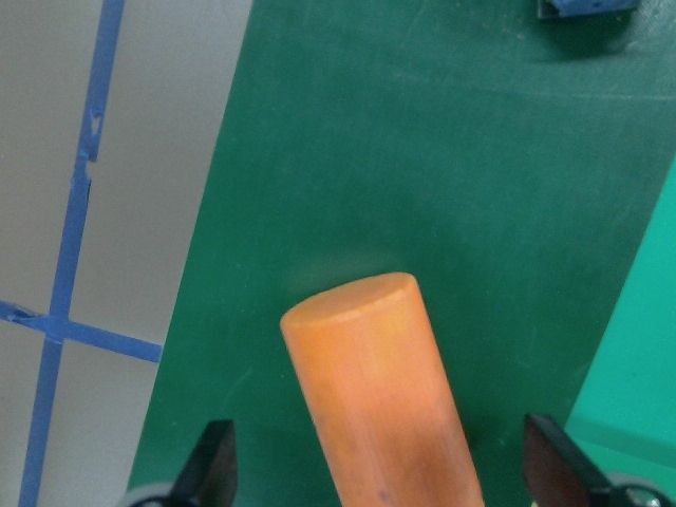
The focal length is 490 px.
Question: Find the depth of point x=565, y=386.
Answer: 17.6 centimeters

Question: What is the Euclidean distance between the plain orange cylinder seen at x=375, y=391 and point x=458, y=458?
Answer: 3.8 centimeters

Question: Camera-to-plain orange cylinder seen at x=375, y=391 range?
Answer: 14.7 centimeters

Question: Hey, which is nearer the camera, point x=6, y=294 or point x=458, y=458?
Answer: point x=458, y=458

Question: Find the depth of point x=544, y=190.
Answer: 16.6 centimeters

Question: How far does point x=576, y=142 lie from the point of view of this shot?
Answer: 16.3 centimeters

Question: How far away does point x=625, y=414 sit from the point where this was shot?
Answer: 25.1 centimeters

